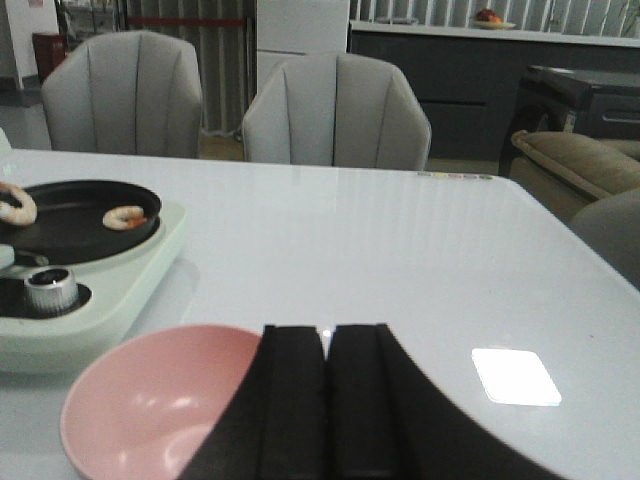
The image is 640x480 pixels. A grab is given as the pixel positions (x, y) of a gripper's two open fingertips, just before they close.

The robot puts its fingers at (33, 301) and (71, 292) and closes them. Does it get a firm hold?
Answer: No

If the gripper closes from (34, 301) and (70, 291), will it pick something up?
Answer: No

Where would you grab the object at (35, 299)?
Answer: [[9, 307], [93, 286]]

